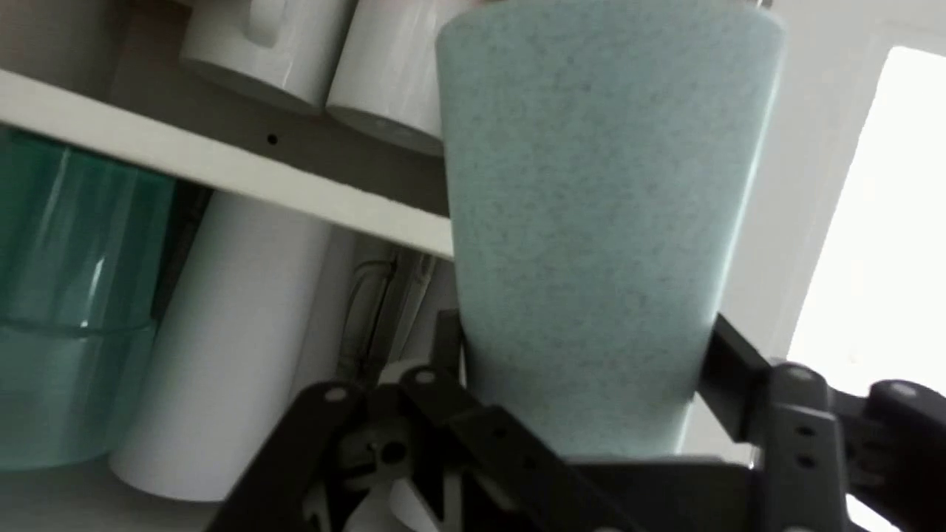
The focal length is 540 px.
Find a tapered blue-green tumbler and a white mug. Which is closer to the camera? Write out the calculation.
Tapered blue-green tumbler: pixel (606, 93), depth ≈ 10.7 cm
White mug: pixel (261, 46), depth ≈ 32.9 cm
Depths: 10.7 < 32.9
Closer: tapered blue-green tumbler
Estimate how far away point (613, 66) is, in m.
0.105
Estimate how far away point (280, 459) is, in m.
0.094
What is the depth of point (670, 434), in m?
0.142
